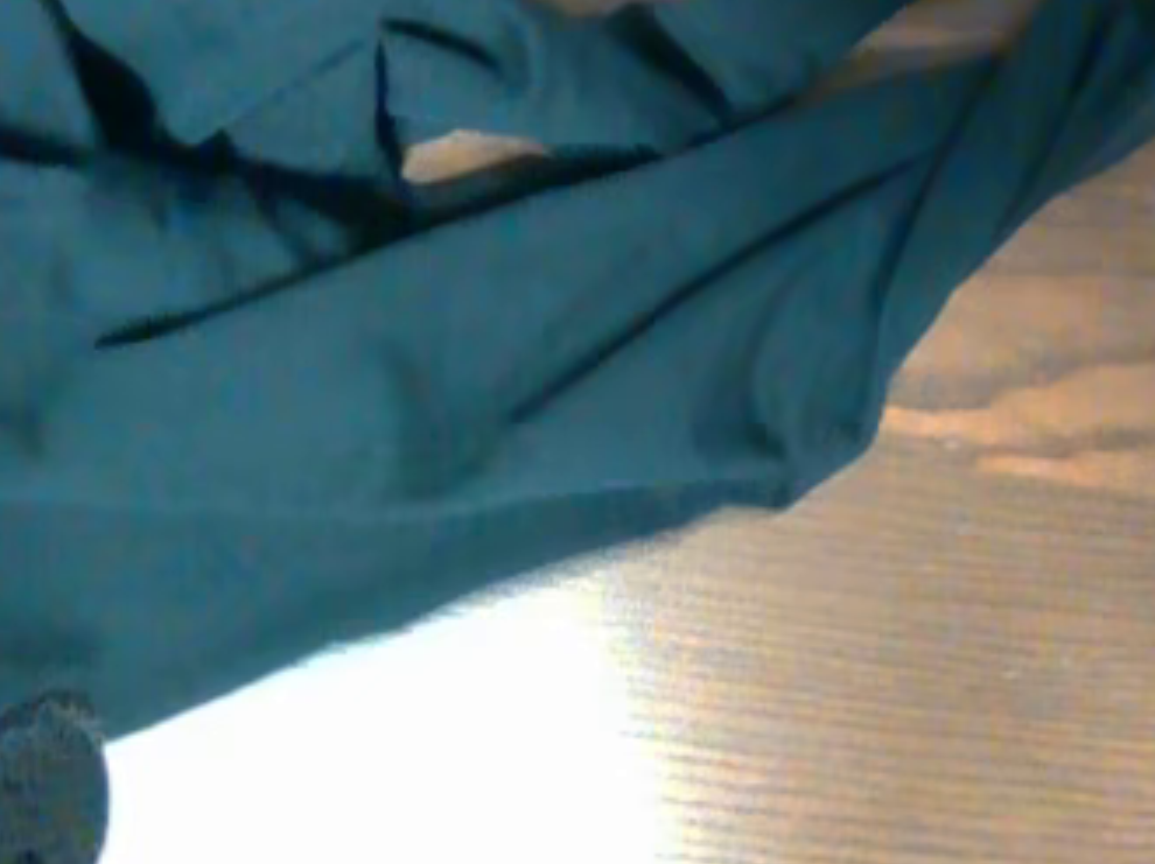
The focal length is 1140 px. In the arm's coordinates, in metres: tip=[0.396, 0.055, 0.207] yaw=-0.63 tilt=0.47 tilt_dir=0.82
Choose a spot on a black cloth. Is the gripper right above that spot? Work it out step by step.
Black cloth: at (159, 397)
Going straight down, the gripper lands at: (601, 537)
Error right in the image ≈ -0.116 m
Error up in the image ≈ 0.038 m
Image right, in the arm's axes = (cos(yaw), sin(yaw)) = (cos(-0.63), sin(-0.63)) = (0.808, -0.589)
Image up, in the arm's axes = (-sin(yaw), cos(yaw)) = (0.589, 0.808)
Move = error right × image right + error up × image up = -0.116 × (0.808, -0.589) + 0.038 × (0.589, 0.808) = (-0.071, 0.099) m
New position = tip + move = (0.396, 0.055) + (-0.071, 0.099) = (0.325, 0.154) m
Length of the move = √((-0.071)² + 0.099²) = 0.122 m
Lined up (within 0.02 m)? 0.122 ≥ 0.02, so no
